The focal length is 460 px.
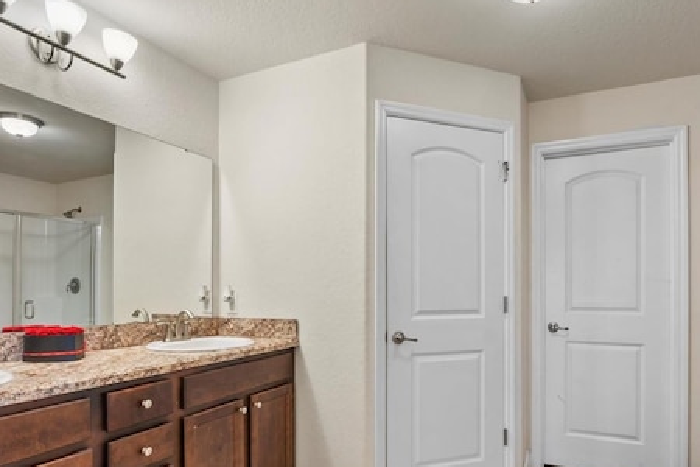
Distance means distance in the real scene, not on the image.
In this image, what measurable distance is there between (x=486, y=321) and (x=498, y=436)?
2.06ft

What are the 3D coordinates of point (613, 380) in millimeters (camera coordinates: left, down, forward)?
(-1592, 889, 2671)

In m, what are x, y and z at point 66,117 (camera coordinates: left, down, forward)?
(1.18, -0.48, 1.99)

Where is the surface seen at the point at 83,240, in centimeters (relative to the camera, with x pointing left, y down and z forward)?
(118, 4, 206)

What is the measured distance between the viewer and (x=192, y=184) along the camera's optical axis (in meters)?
2.54

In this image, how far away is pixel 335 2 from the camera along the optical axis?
6.56ft

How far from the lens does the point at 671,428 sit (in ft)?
8.14

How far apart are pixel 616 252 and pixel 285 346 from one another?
2033 mm

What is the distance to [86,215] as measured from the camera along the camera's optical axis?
6.80 feet

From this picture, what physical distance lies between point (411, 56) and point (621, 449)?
2.54 metres

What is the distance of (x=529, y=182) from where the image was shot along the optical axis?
2898mm

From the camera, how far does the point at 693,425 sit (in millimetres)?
2436

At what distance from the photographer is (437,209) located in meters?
2.40

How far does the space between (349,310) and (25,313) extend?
1.34 meters

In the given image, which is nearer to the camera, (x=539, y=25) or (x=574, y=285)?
(x=539, y=25)

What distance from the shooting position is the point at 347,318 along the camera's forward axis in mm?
2251

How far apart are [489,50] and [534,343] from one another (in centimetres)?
173

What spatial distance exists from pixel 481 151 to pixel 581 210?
0.85 m

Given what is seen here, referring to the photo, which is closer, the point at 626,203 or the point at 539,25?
the point at 539,25

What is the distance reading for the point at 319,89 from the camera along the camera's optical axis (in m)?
2.43

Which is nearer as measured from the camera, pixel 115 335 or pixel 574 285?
pixel 115 335
